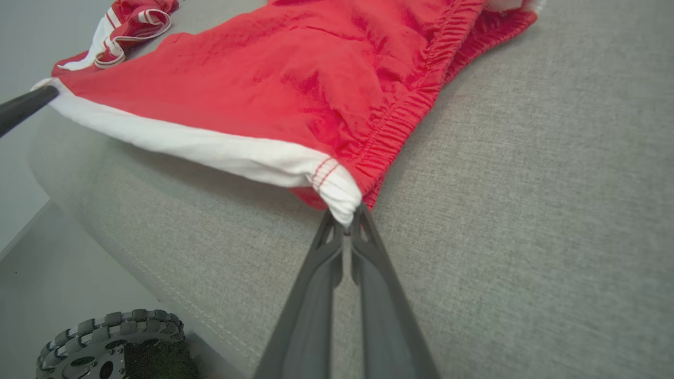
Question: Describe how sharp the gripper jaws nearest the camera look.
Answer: The jaws nearest the camera look somewhat blurry.

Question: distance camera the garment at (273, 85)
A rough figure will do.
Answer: About 0.18 meters from the camera.

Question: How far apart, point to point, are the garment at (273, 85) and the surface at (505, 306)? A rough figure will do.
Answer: Around 0.18 meters, point to point.

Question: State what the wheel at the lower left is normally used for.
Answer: Rolling along the floor

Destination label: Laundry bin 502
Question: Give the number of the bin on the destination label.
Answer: The destination label says bin 502.

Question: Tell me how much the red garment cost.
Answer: Can't tell from a photo

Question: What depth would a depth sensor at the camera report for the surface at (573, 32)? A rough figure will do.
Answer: Its depth is about 0.15 meters.

